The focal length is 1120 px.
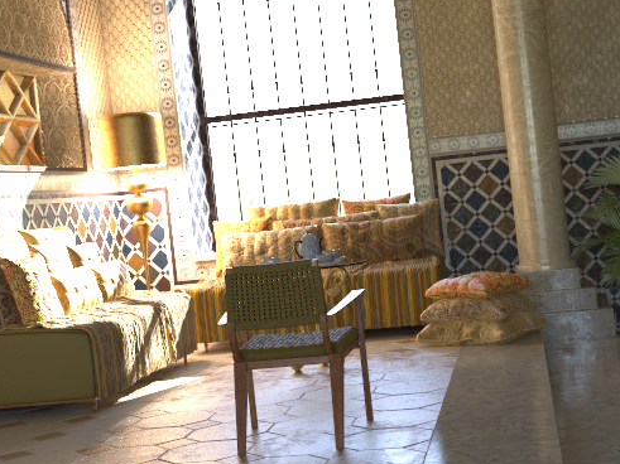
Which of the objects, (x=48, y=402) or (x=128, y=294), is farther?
(x=128, y=294)

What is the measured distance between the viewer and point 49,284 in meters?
9.95

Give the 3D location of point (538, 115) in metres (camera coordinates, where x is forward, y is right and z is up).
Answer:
(12.20, 2.51, 1.28)

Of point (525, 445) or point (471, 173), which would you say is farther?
point (471, 173)

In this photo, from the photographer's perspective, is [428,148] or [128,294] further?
[428,148]

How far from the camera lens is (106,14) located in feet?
45.9

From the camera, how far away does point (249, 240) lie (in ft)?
42.8

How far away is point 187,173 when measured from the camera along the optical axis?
14022mm

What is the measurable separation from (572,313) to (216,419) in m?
4.87

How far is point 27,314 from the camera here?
9532 mm

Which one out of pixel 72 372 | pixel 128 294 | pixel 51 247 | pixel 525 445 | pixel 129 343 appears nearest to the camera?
pixel 525 445

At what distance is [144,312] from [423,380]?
114 inches

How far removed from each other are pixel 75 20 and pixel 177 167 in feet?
7.06

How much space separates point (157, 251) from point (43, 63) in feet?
9.81

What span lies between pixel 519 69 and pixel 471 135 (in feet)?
4.18

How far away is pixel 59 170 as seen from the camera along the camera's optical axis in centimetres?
1223

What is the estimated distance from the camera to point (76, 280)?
10.5 meters

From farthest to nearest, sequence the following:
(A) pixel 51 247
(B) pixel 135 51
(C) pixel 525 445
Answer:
1. (B) pixel 135 51
2. (A) pixel 51 247
3. (C) pixel 525 445

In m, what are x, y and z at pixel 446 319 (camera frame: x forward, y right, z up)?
(11.10, 1.36, -0.87)

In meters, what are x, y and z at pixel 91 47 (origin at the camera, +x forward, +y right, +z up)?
(13.58, -2.65, 2.24)

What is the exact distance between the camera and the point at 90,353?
367 inches

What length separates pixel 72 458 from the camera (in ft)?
25.2

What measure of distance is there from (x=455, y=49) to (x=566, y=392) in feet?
18.0
